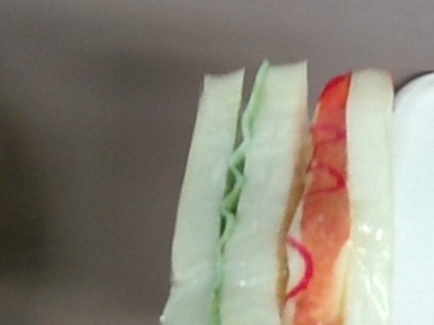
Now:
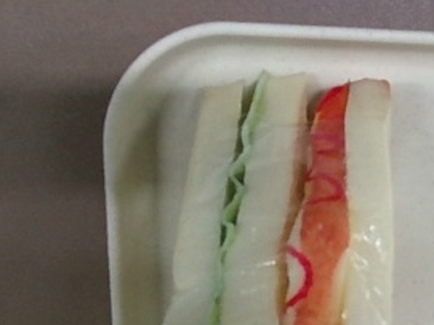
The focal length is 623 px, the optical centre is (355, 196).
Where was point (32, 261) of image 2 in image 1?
hidden
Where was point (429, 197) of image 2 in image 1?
out of view
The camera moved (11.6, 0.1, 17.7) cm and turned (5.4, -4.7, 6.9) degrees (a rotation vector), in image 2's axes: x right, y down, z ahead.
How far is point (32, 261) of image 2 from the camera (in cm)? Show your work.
Match in image 1: hidden, so can't triangulate
Depth ≈ 19.1 cm
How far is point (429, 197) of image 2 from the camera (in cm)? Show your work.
Match in image 1: out of view, so can't triangulate
Depth ≈ 18.7 cm
